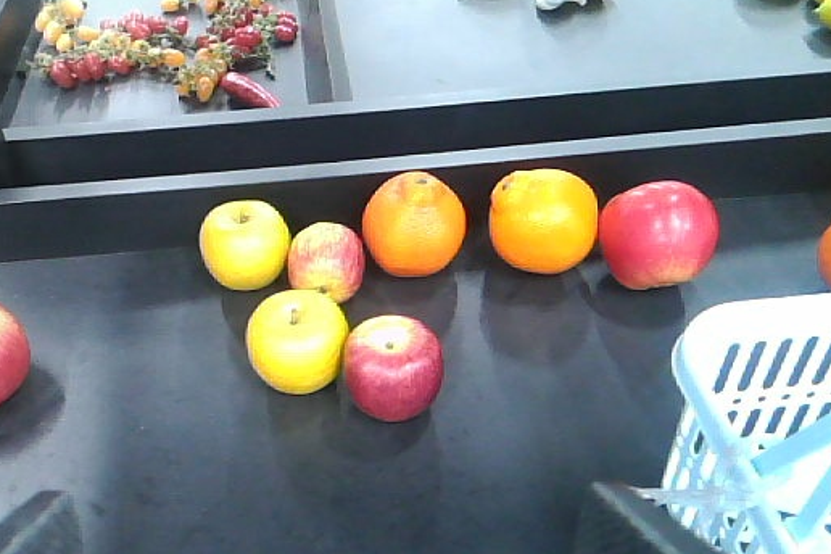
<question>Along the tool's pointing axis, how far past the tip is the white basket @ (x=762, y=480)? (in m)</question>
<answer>0.227 m</answer>
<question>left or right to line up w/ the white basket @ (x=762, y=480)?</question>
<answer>Right</answer>
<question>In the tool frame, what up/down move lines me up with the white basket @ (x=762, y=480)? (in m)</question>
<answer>Down: 0.132 m</answer>
